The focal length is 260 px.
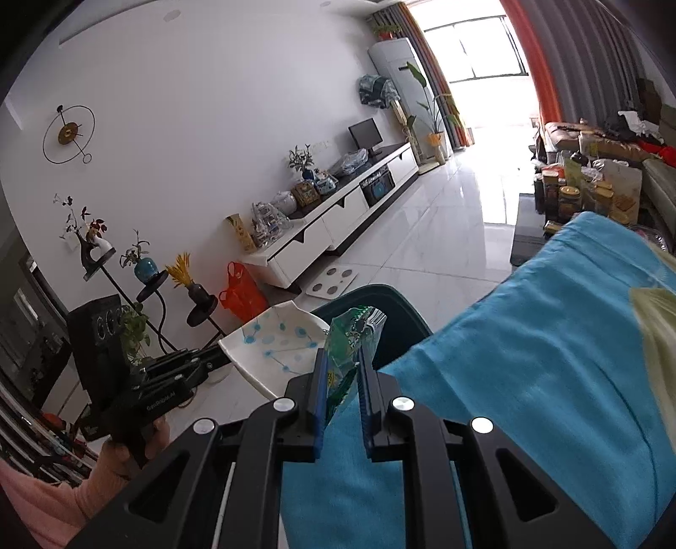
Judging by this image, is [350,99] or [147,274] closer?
[147,274]

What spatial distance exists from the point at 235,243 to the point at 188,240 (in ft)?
1.014

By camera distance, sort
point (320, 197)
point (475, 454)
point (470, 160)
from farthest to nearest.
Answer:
point (470, 160)
point (320, 197)
point (475, 454)

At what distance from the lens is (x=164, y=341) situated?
1.188 metres

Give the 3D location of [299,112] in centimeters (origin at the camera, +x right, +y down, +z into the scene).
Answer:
(-32.1, -142.8, 167.7)

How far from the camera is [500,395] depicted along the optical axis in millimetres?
132

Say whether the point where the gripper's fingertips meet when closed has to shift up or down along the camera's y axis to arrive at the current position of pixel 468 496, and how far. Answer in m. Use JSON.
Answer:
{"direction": "down", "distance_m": 0.024}

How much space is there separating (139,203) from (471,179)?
2534 millimetres

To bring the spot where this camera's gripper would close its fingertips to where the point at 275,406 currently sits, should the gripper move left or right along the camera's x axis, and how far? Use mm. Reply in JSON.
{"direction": "left", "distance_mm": 22}

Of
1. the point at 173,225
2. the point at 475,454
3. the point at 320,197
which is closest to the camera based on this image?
the point at 475,454

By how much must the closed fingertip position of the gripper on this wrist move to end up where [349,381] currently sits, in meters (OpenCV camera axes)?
(0.003, 0.006, -0.010)

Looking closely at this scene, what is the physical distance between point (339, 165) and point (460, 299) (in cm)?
148.3

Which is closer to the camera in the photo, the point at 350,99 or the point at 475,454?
the point at 475,454

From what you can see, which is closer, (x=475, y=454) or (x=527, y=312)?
(x=475, y=454)

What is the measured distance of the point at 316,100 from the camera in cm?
175.2

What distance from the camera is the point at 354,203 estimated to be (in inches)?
70.63

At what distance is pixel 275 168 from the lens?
5.381 feet

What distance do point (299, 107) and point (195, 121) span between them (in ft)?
2.795

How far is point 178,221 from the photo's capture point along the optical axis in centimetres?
125.9

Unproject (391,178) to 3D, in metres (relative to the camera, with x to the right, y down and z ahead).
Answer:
(0.438, -0.986, 2.046)

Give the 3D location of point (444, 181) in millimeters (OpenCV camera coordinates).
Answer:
(967, -1031, 2116)

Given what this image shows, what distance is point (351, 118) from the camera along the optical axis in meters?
2.056

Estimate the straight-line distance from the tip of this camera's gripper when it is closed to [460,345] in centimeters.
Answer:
9.5

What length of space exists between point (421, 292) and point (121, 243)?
163.4 centimetres

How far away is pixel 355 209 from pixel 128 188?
153.3 centimetres

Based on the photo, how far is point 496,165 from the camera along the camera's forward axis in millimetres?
2021

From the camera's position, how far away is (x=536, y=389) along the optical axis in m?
0.121
